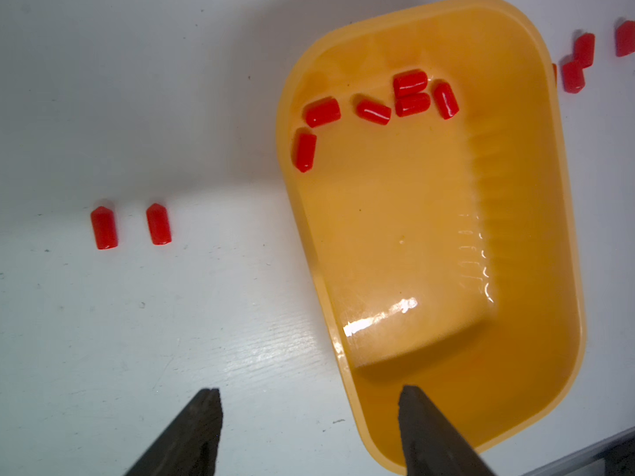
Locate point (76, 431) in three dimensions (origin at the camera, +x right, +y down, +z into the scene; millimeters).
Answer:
(-162, 122, 196)

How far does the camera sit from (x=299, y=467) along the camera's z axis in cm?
23.6

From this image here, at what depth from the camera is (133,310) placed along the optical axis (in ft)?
0.637

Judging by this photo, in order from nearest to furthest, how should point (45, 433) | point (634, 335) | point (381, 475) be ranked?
point (45, 433)
point (381, 475)
point (634, 335)

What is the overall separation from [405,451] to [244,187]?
0.162 meters

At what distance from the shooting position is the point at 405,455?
0.303ft

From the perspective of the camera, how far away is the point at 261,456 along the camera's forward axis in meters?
0.228

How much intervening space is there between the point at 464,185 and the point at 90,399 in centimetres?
30.4

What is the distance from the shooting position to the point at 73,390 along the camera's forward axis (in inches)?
7.56

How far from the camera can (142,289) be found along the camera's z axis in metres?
0.193

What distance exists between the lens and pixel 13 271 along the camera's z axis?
176 millimetres

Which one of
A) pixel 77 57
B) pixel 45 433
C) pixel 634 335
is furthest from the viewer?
pixel 634 335

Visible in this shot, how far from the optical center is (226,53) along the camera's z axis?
0.187 m

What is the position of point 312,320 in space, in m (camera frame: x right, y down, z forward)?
(-0.004, 0.058, 0.223)

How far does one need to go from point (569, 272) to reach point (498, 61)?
5.22 inches

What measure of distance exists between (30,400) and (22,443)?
2.8cm

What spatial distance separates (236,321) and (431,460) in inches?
6.37

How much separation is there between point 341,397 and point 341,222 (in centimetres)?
13.1

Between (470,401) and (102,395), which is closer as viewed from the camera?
(102,395)

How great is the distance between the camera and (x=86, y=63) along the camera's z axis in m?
0.171

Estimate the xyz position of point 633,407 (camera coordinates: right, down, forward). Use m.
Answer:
(0.331, 0.165, 0.314)

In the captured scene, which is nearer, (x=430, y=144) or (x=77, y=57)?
(x=77, y=57)

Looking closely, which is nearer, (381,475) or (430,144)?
(430,144)
